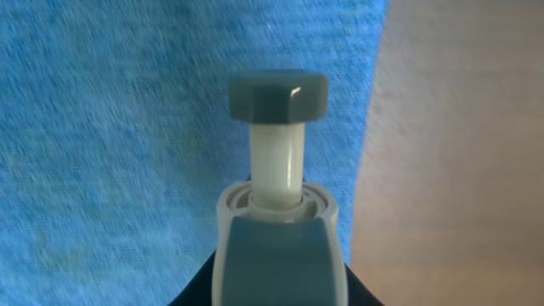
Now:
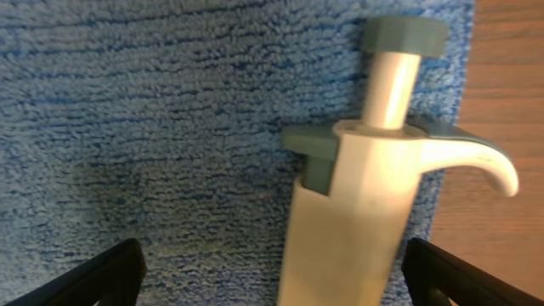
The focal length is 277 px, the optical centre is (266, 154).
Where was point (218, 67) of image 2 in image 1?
out of view
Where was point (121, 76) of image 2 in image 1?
out of view
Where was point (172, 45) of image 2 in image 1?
out of view
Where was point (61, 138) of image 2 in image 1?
out of view
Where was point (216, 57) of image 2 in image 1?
out of view
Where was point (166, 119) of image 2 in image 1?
out of view
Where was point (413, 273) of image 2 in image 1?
on the gripper
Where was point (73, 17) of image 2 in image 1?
out of view
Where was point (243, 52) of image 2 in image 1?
out of view
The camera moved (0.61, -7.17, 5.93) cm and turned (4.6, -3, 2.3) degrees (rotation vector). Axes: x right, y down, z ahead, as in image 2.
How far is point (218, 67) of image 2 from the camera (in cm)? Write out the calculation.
In image 1: out of view, so can't triangulate
Depth ≈ 8.3 cm
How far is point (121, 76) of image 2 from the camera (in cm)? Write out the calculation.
In image 1: out of view, so can't triangulate
Depth ≈ 8.5 cm
